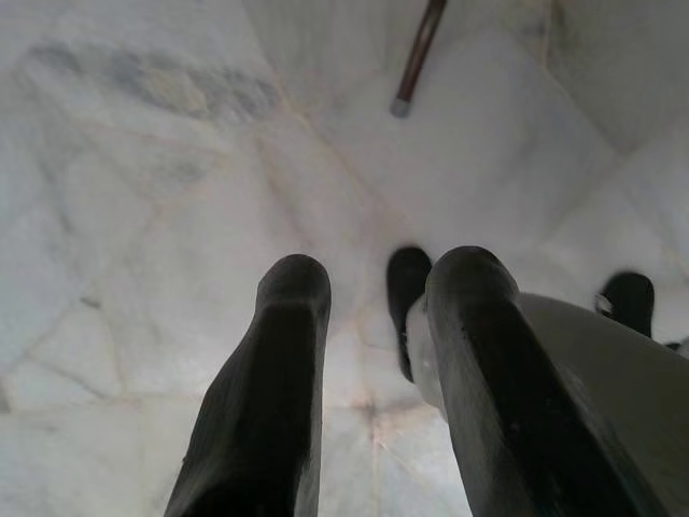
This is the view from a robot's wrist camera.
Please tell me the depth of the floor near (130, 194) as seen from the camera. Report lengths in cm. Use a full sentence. Looking through the camera, the floor near (130, 194) is about 60.3 cm away.
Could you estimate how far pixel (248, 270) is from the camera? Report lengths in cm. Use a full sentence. The camera depth at pixel (248, 270) is 59.9 cm.
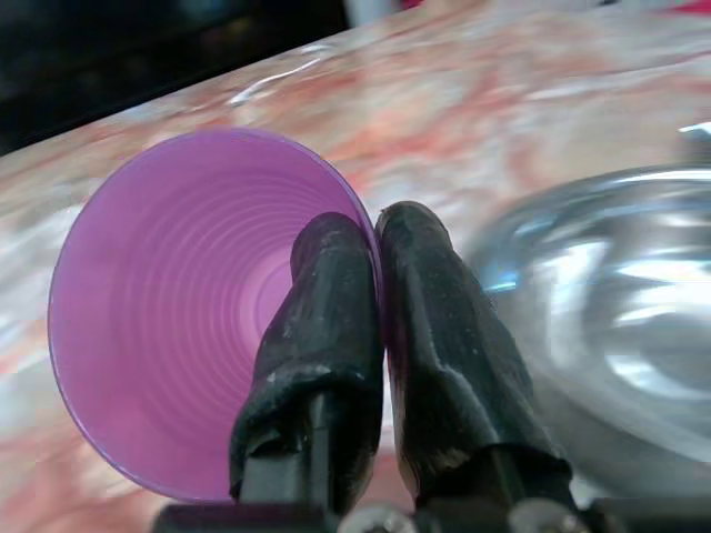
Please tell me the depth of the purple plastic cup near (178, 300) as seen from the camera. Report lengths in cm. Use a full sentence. Looking through the camera, the purple plastic cup near (178, 300) is about 13.0 cm away.
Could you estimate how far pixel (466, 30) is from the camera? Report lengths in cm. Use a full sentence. The camera depth at pixel (466, 30) is 64.0 cm.
